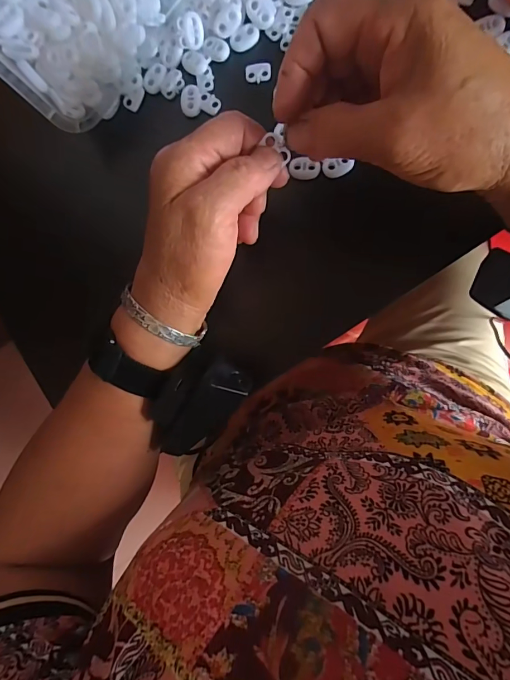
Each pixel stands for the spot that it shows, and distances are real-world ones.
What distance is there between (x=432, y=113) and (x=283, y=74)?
0.232 feet

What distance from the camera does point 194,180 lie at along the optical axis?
0.650 feet

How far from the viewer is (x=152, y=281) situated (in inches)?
8.35

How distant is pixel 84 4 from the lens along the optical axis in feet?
0.845

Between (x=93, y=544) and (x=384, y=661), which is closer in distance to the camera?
(x=384, y=661)

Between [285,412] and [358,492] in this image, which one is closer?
[358,492]

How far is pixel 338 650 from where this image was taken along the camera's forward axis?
16.2cm

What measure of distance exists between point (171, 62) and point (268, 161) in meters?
0.164

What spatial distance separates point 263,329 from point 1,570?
10.83 inches

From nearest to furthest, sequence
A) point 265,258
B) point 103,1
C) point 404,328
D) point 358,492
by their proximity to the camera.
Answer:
point 358,492
point 103,1
point 265,258
point 404,328

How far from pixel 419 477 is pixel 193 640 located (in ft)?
0.420

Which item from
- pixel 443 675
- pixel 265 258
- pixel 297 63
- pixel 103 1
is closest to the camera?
pixel 443 675

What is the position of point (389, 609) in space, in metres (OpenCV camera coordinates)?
(0.056, 0.113, 0.166)

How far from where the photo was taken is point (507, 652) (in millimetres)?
137

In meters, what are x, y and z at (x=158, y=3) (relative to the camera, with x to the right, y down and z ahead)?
(-0.068, -0.235, 0.276)

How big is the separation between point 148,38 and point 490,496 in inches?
14.30

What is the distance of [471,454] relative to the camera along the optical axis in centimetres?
21.0

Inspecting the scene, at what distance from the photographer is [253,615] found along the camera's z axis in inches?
6.96

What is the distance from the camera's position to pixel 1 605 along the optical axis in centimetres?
22.3

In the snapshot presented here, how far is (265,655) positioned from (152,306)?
17.0 centimetres

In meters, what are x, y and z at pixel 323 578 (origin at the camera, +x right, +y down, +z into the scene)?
(0.031, 0.108, 0.179)

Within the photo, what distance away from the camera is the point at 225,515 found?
0.222 meters

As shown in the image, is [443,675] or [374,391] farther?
[374,391]
